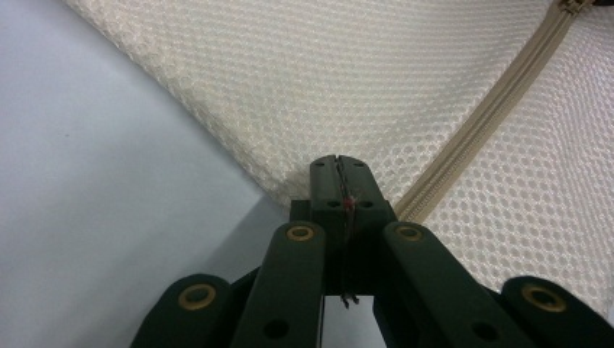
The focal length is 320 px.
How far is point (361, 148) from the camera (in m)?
0.12
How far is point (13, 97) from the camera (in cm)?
10.4
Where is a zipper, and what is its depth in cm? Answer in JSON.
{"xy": [414, 206], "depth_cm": 10.2}
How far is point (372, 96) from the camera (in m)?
0.13
